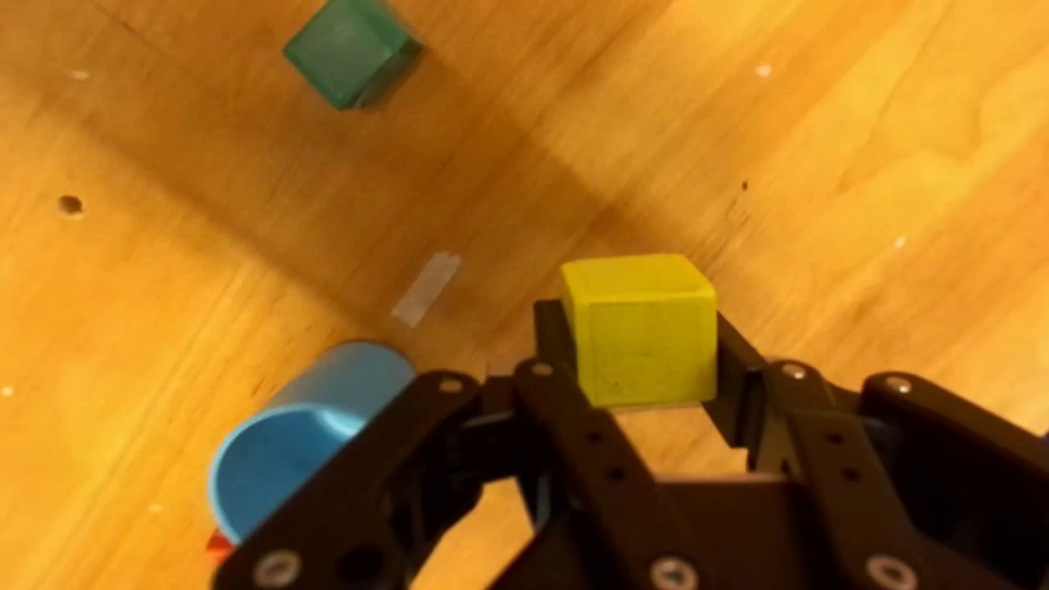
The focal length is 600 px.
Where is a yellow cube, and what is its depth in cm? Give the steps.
Pixel: (645, 350)
Opposite edges: (573, 334), (715, 326)
Size in the image = √((715 − 573)² + (334 − 326)²) = 142 px
Physical size ≈ 3.4 cm
Distance = focal length × physical size / size in the image = 600 × 3.4 / 142 = 14.4 cm
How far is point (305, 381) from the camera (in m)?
0.225
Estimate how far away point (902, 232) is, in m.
0.266
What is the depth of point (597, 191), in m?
0.256
